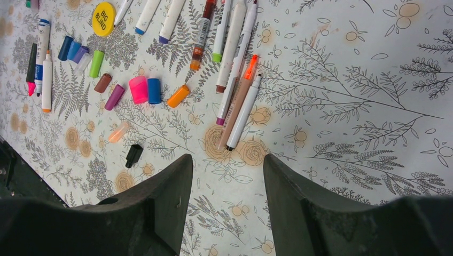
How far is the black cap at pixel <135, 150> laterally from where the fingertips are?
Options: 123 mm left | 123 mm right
123 mm left
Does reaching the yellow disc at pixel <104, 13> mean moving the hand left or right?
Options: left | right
left
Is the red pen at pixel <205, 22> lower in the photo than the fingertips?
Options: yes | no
no
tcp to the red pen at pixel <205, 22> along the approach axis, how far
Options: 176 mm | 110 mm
176 mm
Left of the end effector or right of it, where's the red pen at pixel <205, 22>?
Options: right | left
left
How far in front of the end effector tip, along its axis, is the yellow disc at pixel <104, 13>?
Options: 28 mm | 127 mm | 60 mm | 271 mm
271 mm
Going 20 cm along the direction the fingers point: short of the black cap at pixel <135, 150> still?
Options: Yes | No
No
